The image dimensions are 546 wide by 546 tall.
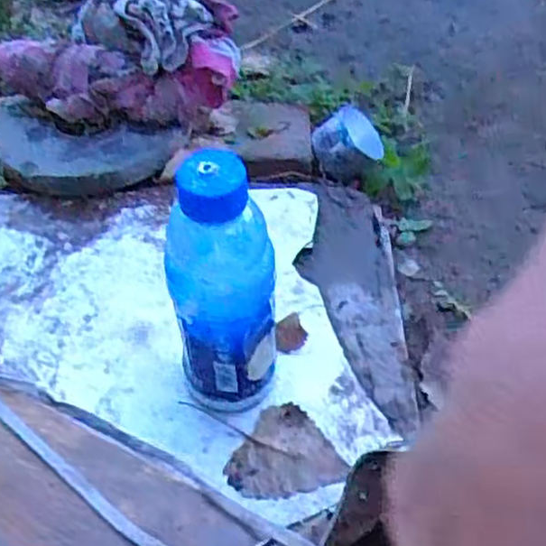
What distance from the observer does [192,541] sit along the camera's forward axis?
0.433 metres

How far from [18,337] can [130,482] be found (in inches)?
7.94

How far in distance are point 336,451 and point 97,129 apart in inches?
16.10

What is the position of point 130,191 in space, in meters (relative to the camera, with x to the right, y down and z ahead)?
(-0.139, -0.079, 0.692)

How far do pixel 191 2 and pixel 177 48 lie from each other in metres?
0.043

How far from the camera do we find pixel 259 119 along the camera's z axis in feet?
2.546

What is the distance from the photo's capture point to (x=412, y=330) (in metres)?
0.662

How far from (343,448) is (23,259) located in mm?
333

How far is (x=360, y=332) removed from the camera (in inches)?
23.62

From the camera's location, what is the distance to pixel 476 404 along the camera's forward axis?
23.4 cm

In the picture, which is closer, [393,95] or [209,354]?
[209,354]

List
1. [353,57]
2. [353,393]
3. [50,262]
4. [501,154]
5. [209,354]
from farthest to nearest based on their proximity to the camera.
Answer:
[353,57] → [501,154] → [50,262] → [353,393] → [209,354]

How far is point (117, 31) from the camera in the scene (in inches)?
26.70

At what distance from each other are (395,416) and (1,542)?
28.4cm

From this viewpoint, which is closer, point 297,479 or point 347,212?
point 297,479

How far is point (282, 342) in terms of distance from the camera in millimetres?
581

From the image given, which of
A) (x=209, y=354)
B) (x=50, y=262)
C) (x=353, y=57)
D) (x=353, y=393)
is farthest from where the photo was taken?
(x=353, y=57)

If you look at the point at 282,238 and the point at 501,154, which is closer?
the point at 282,238

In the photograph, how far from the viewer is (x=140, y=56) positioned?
2.239 ft

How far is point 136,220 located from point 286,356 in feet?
0.692

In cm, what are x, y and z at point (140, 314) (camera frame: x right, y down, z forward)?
(-11.2, 3.5, 60.2)

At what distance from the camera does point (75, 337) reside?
0.589 meters

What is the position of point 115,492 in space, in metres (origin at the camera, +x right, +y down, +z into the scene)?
(-0.097, 0.135, 0.445)
